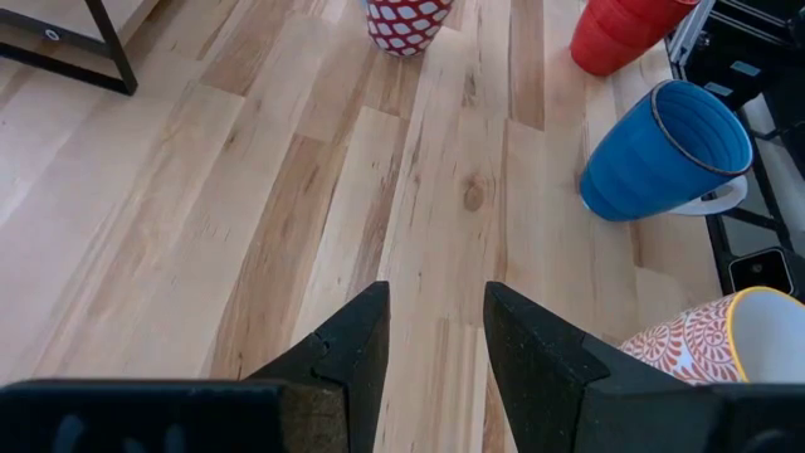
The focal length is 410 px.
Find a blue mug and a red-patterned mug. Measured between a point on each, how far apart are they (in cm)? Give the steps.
Blue mug: at (672, 152), depth ≈ 28.1 cm
Red-patterned mug: at (404, 20), depth ≈ 35.1 cm
Difference across the image ≈ 22.6 cm
Depth difference = 35.1 - 28.1 = 7.0 cm
Straight-line distance = √(difference across the image² + depth difference²) = √(22.6² + 7.0²) = 23.7 cm
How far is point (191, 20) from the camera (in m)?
0.340
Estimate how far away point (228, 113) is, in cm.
31.1
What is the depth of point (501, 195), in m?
0.350
